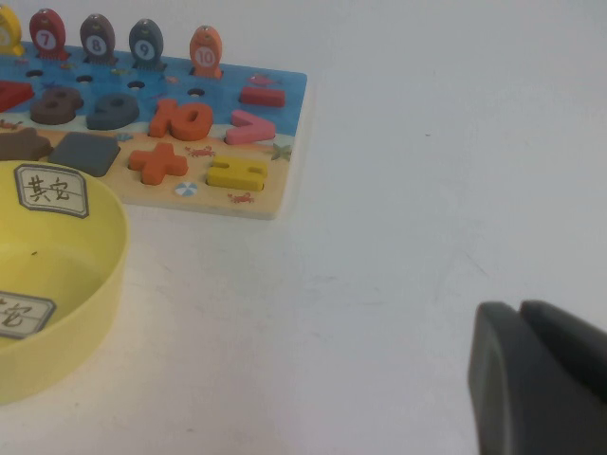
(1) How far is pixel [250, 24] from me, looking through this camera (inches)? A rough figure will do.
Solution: The camera is 22 in from pixel [250, 24].
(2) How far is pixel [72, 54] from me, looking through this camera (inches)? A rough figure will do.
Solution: The camera is 19 in from pixel [72, 54].
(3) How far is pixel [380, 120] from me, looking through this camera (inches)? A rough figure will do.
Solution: The camera is 17 in from pixel [380, 120].
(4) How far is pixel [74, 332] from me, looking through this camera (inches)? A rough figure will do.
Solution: The camera is 9 in from pixel [74, 332].
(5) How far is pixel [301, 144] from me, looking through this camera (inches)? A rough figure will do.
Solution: The camera is 16 in from pixel [301, 144].
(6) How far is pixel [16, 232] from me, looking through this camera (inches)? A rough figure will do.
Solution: The camera is 12 in from pixel [16, 232].
